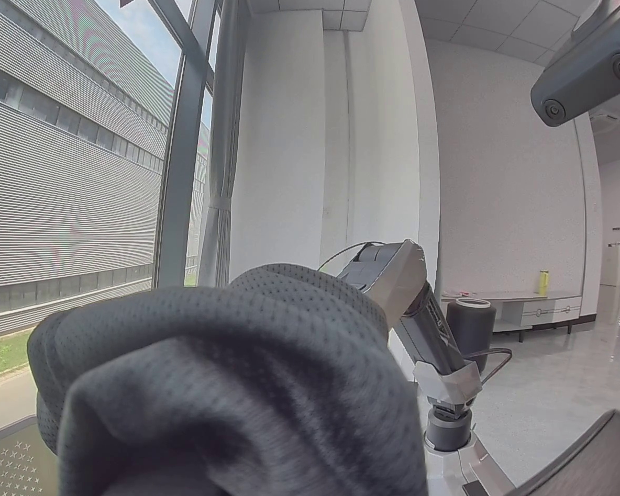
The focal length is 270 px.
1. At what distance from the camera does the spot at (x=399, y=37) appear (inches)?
61.9
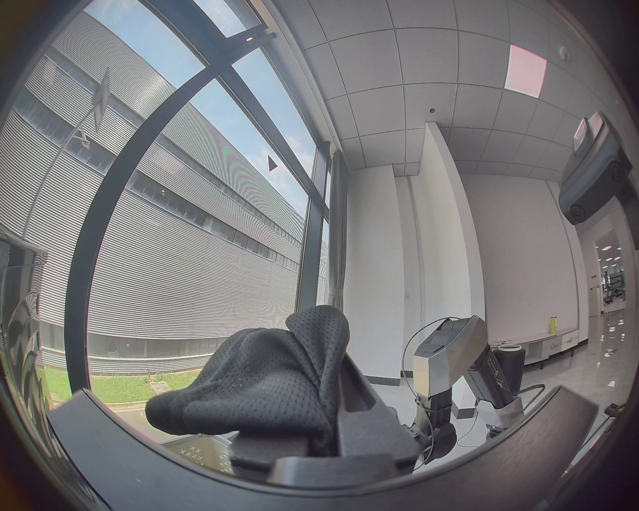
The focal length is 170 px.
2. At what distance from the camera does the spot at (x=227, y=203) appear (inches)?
32.6
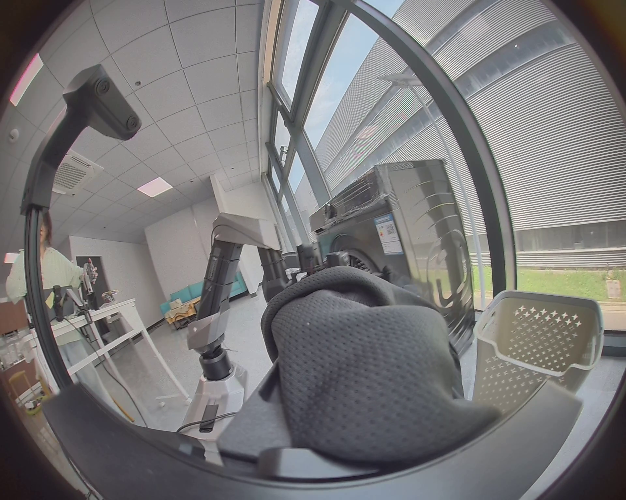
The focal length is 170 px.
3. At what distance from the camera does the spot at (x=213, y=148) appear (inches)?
103.4
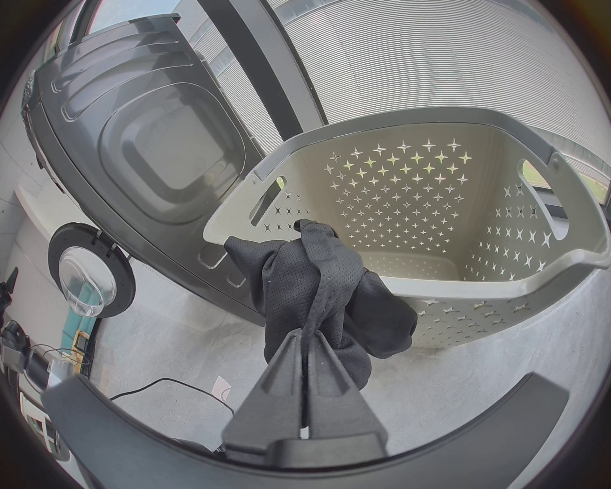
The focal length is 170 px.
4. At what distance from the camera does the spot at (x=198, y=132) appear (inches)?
11.1
